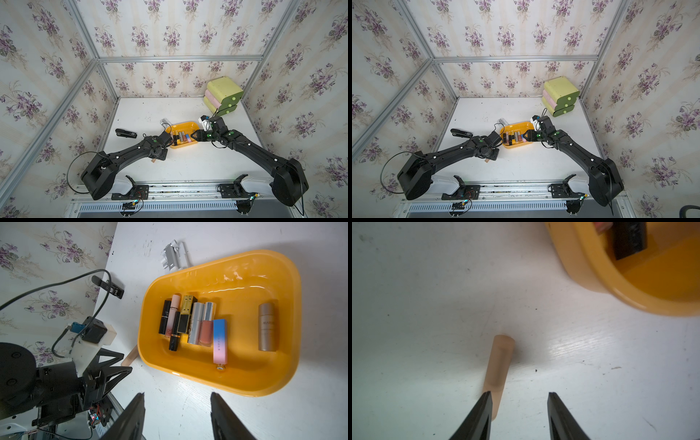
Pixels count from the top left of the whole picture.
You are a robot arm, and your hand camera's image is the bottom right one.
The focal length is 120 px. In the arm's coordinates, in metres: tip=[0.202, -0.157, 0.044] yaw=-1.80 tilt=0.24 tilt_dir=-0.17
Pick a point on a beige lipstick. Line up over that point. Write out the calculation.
Beige lipstick: at (500, 365)
Where the gripper would land: (524, 371)
Gap right in the image ≈ -0.024 m
Gap up in the image ≈ 0.010 m
Image right, in the arm's axes = (cos(yaw), sin(yaw)) = (cos(-1.80), sin(-1.80)) = (-0.227, -0.974)
Image up, in the arm's axes = (-sin(yaw), cos(yaw)) = (0.974, -0.227)
Move = gap right · image right + gap up · image up = -0.024 · (-0.227, -0.974) + 0.010 · (0.974, -0.227) = (0.015, 0.021) m
New position = tip + move = (0.202, -0.157) + (0.015, 0.021) = (0.217, -0.136) m
Distance to move = √(0.015² + 0.021²) = 0.026 m
Lined up before the move (within 0.02 m)? 0.026 ≥ 0.02, so no
